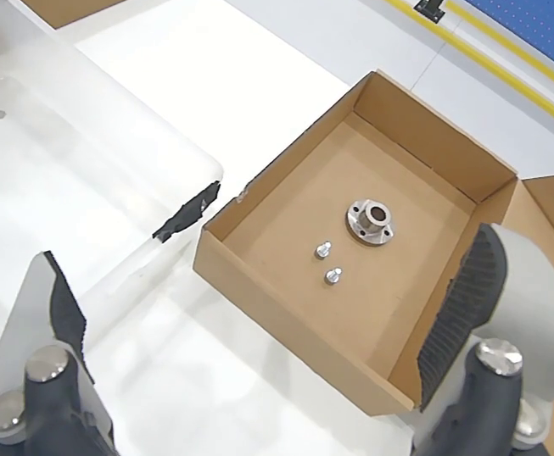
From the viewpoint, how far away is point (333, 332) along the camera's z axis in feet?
1.260

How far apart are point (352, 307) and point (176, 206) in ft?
0.646

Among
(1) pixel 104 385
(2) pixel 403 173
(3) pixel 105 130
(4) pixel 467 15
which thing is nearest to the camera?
(1) pixel 104 385

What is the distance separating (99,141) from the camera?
41.1cm

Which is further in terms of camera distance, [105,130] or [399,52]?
[399,52]

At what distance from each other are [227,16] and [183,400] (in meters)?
0.494

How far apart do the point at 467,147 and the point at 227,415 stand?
388 millimetres

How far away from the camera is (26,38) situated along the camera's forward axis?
1.228 feet

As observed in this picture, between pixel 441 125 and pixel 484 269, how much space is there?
0.429 m

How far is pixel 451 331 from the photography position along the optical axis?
98mm

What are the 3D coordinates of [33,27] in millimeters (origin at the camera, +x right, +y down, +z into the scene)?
(-221, -178, 355)

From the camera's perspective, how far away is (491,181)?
489 millimetres

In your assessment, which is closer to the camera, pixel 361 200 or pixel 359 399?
pixel 359 399

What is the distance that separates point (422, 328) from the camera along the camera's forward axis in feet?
1.301

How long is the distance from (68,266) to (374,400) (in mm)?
274

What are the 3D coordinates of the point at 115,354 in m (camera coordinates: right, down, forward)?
(-0.128, 0.103, 0.327)

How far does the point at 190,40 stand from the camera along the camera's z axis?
521 mm

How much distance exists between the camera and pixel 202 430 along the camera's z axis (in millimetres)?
319

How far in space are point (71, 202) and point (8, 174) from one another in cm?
6.4

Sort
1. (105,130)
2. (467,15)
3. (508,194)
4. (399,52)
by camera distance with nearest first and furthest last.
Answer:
(105,130)
(508,194)
(399,52)
(467,15)

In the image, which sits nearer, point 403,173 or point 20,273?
point 20,273

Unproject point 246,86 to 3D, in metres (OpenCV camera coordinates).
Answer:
(-0.042, -0.172, 0.510)

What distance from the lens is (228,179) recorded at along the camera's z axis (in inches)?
17.13
